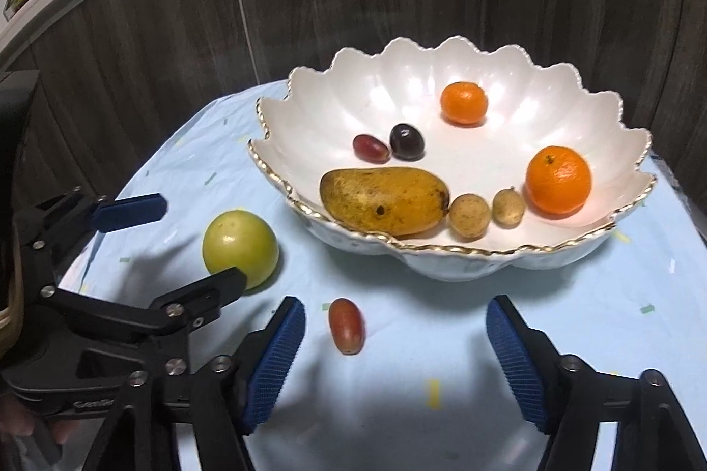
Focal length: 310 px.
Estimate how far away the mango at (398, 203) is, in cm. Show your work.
Physical size ~ 6.9 cm
Opposite edges: (322, 203), (447, 203)
Size in the image = 447 - 322 = 125 px
Distance from the camera = focal length * physical size / size in the image = 310 * 6.9 / 125 = 17.1 cm
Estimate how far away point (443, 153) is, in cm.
25.0
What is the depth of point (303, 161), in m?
0.215
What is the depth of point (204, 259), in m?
0.154
